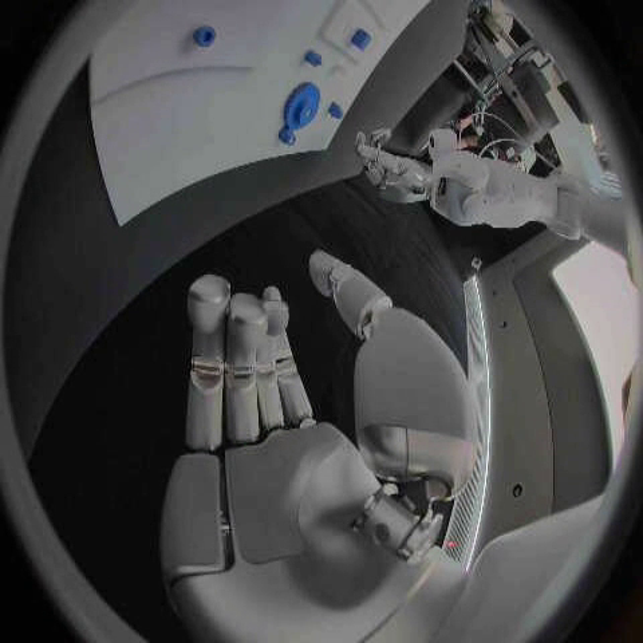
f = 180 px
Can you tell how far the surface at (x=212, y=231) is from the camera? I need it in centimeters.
25.7

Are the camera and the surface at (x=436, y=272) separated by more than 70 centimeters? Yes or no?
Yes.

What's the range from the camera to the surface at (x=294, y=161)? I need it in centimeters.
29.3

